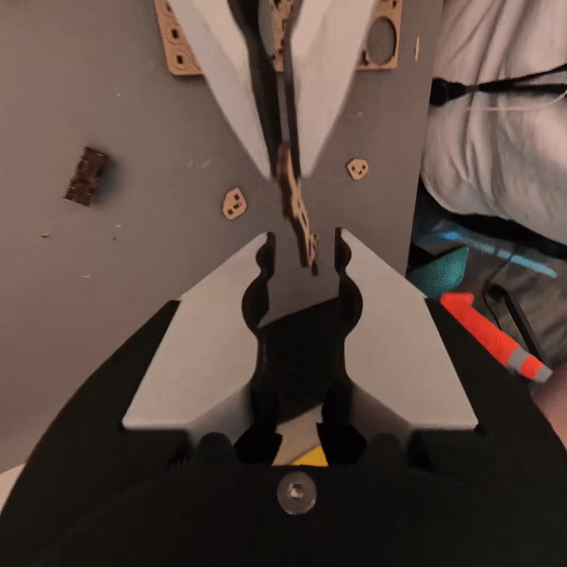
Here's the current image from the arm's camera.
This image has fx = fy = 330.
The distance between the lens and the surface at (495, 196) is 392 mm.
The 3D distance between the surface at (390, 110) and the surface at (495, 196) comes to 216 mm.
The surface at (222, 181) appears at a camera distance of 235 mm.
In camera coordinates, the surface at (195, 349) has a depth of 82 mm.
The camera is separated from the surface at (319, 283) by 324 mm.
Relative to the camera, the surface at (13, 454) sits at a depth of 257 mm.
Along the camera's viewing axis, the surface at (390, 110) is 273 mm out.
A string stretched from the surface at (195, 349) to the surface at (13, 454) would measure 265 mm.
